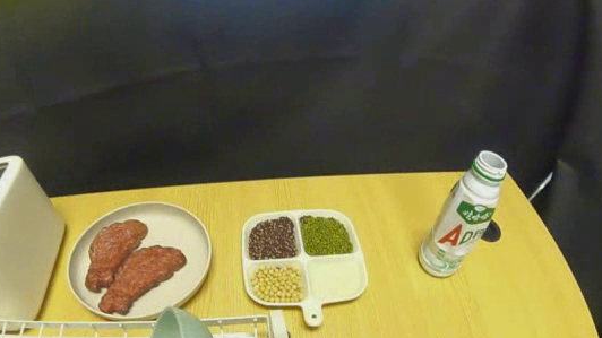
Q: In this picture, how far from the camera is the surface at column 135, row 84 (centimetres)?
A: The surface at column 135, row 84 sits 53.6 cm from the camera.
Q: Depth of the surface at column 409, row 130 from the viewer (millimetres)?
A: The surface at column 409, row 130 appears at a camera distance of 718 mm.
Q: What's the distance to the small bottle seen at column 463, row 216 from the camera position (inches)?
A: The distance from the camera to the small bottle seen at column 463, row 216 is 15.6 in.
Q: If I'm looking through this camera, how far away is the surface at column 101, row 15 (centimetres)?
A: The range from the camera to the surface at column 101, row 15 is 44.8 cm.
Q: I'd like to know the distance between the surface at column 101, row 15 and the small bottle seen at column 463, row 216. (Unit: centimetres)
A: The estimated distance from the small bottle seen at column 463, row 216 to the surface at column 101, row 15 is 56.6 cm.
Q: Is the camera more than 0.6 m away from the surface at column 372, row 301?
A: No
